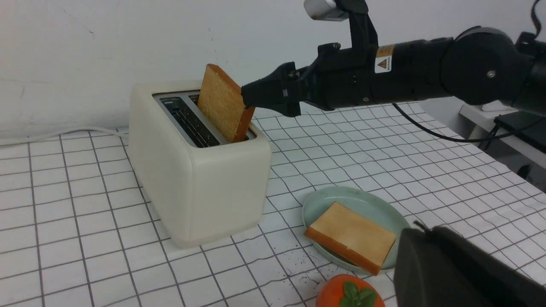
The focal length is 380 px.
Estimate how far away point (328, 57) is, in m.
0.407
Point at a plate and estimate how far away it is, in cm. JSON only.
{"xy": [357, 199], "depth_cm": 70.2}
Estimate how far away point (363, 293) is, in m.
0.465
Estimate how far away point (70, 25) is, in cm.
61.3
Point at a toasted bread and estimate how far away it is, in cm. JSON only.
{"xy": [344, 231], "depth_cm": 57.9}
